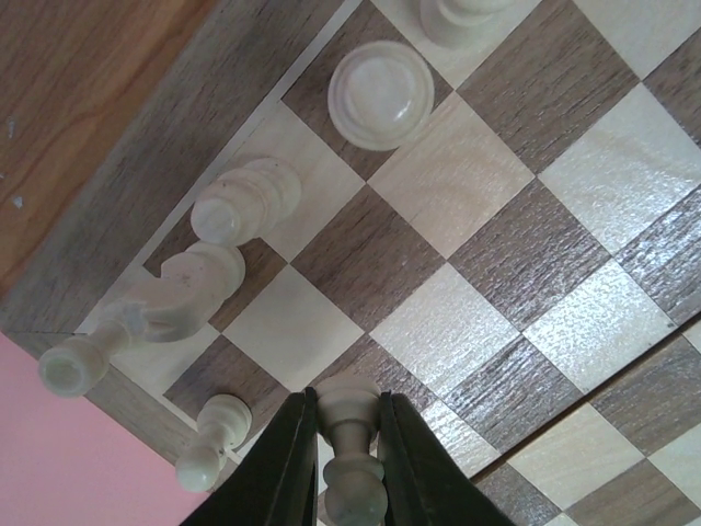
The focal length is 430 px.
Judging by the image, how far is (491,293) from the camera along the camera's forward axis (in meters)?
0.12

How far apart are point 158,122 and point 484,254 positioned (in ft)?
0.30

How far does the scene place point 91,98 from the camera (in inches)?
5.25

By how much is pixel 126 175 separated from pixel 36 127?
0.168 ft

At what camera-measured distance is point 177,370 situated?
0.431 ft

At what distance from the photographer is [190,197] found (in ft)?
0.38

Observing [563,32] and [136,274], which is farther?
[136,274]

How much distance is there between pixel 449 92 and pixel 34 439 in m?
0.20

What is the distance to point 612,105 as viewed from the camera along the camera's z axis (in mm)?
101

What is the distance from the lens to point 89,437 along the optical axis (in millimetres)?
169

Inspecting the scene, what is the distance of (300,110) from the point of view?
10.7 centimetres

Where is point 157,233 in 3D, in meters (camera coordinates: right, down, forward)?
(-0.053, -0.009, 0.119)

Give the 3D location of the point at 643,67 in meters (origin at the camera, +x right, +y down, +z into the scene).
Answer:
(0.069, -0.046, 0.098)

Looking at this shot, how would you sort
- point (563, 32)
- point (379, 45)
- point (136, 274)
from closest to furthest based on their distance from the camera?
1. point (379, 45)
2. point (563, 32)
3. point (136, 274)

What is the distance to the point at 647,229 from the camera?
0.354ft

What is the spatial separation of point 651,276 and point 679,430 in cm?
5.0

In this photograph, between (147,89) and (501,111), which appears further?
(147,89)

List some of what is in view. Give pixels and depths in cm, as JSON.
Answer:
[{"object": "lightly sheened wood-grain board", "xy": [482, 253], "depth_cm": 11.3}]
